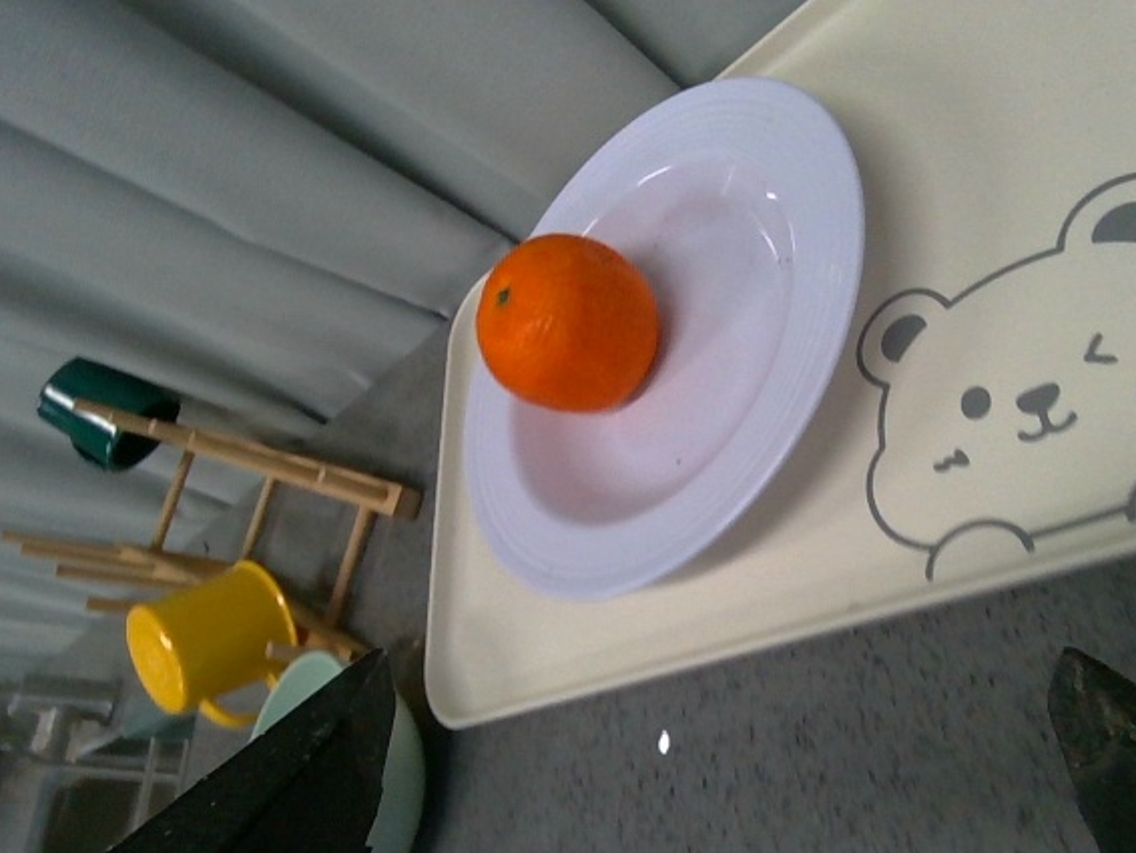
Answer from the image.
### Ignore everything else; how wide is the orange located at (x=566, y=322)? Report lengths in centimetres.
7.8 centimetres

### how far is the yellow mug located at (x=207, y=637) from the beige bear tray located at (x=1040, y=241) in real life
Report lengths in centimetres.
46.9 centimetres

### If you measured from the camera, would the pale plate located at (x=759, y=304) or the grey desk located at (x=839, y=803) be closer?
the grey desk

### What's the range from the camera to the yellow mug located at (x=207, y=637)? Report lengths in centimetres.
46.8 centimetres

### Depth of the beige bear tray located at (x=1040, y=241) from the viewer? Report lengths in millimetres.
239 millimetres

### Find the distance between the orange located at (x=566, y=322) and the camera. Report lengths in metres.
0.315 metres

